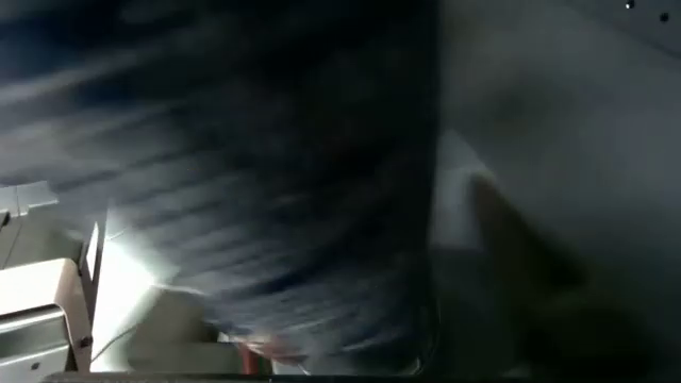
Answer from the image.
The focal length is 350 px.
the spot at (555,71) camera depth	248 millimeters.
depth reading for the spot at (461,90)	272 millimeters.
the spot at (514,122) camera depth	239 millimeters.
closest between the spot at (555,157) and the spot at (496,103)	The spot at (555,157).
